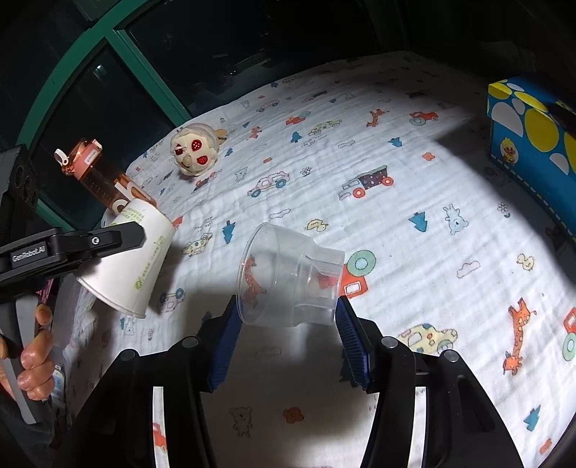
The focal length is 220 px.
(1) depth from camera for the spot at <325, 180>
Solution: 21.4 centimetres
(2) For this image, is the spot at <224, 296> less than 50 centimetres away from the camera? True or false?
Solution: true
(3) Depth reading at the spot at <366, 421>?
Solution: 9.6 centimetres
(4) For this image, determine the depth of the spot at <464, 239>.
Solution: 12.5 centimetres
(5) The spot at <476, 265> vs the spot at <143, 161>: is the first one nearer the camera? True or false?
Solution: true
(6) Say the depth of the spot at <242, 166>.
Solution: 30.3 centimetres
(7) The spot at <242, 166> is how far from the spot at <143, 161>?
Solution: 36.8 centimetres
